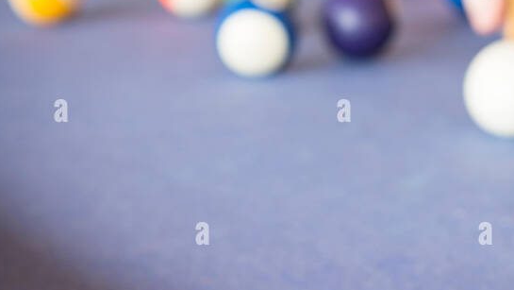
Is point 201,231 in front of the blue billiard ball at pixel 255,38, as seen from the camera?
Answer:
yes
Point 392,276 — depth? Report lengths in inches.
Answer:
35.4 in
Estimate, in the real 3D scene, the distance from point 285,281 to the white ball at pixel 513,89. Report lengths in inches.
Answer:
9.2 in
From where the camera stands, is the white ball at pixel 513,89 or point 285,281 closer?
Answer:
point 285,281
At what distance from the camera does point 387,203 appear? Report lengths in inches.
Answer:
38.6 in
